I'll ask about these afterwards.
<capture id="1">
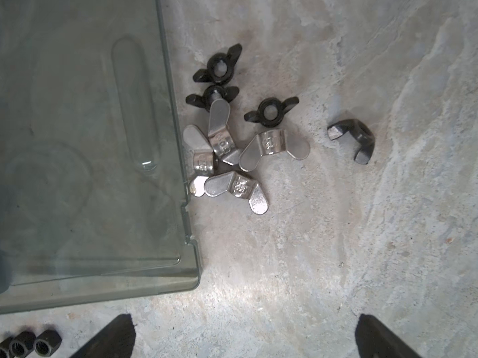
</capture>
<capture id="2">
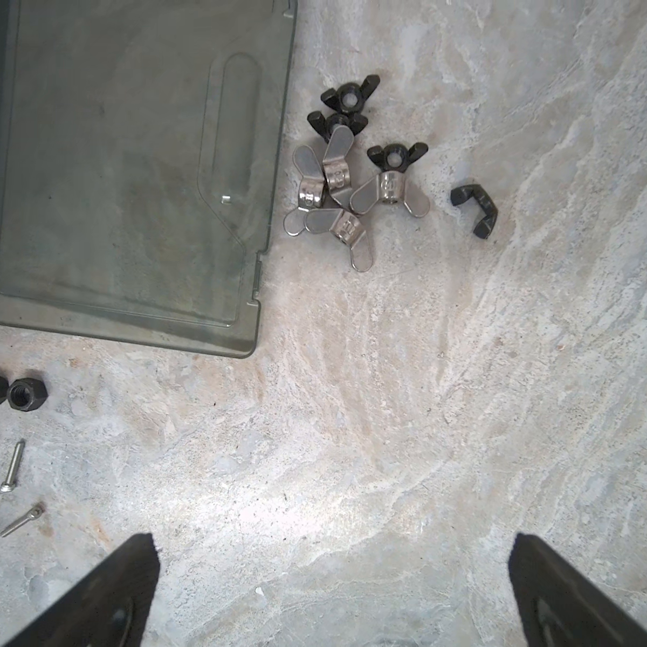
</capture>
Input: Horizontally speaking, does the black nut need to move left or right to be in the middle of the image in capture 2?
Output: Right
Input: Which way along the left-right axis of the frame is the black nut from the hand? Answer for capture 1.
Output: Left
